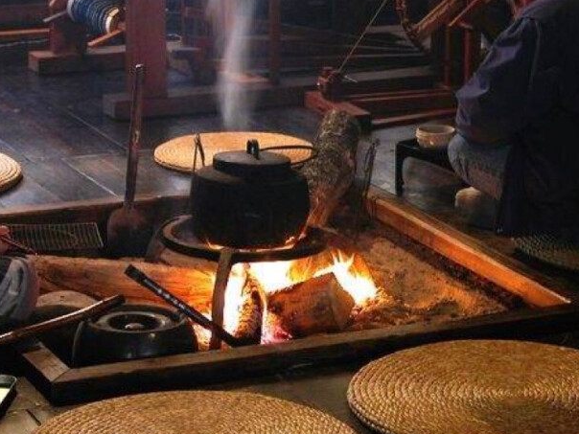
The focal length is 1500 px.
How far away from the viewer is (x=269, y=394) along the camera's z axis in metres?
3.67

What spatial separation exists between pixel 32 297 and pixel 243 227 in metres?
0.67

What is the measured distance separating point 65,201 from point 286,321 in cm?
137

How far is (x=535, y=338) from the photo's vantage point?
4070 mm

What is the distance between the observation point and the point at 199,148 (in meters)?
4.89

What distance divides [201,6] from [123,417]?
17.7 ft

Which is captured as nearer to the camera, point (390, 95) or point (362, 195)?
point (362, 195)

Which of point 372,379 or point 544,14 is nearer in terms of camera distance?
point 372,379

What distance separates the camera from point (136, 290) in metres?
4.39

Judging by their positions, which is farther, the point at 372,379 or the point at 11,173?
the point at 11,173

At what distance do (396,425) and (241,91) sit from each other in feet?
12.7

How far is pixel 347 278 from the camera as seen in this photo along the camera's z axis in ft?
15.3

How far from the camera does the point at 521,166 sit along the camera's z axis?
462 cm

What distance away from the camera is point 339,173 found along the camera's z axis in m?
4.95

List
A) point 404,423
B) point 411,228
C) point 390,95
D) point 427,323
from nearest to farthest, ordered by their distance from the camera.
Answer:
point 404,423 → point 427,323 → point 411,228 → point 390,95

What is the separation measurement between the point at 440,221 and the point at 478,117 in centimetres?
53

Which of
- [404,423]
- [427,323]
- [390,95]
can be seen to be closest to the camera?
[404,423]

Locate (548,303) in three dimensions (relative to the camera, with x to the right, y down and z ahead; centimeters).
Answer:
(74, 25, 426)

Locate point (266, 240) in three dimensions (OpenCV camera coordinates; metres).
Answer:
(-0.07, 0.07, 4.37)

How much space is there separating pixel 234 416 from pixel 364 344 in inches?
21.9

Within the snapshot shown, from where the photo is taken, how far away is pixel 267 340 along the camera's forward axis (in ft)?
14.0

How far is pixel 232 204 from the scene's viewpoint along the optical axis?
428 cm

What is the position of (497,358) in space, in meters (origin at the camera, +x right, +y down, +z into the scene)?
(0.53, 0.36, 3.82)
